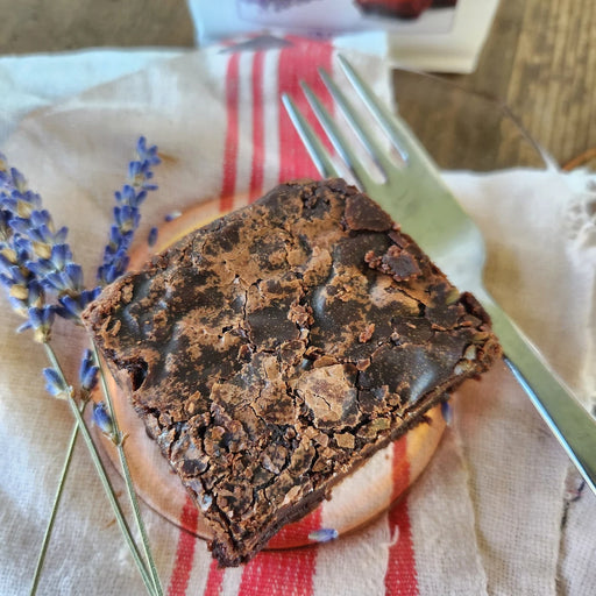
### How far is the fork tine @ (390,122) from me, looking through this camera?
It's 23.1cm away.

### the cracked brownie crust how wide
roughly 6.8cm

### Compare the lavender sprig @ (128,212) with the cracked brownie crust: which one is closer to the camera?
The closer one is the cracked brownie crust.

